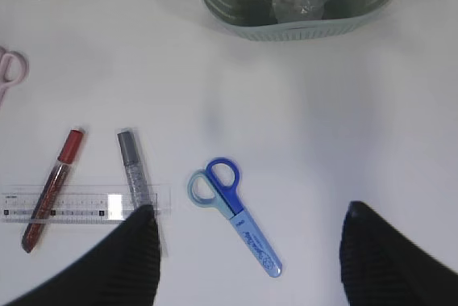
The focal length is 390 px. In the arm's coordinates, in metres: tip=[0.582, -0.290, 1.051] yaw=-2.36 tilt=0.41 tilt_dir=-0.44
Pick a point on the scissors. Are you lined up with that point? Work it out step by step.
Scissors: pixel (226, 201)
Spot straight below the gripper: (282, 146)
Error right in the image ≈ -0.054 m
Error up in the image ≈ -0.053 m
Image right, in the arm's axes = (cos(yaw), sin(yaw)) = (cos(-2.36), sin(-2.36)) = (-0.710, -0.704)
Image up, in the arm's axes = (-sin(yaw), cos(yaw)) = (0.704, -0.710)
Move = error right × image right + error up × image up = -0.054 × (-0.710, -0.704) + (-0.053) × (0.704, -0.710) = (0.001, 0.076) m
Goal = tip + move = (0.582, -0.290) + (0.001, 0.076) = (0.583, -0.214) m
Length of the move = √(0.001² + 0.076²) = 0.076 m
Lined up (within 0.02 m)? 0.076 ≥ 0.02, so no
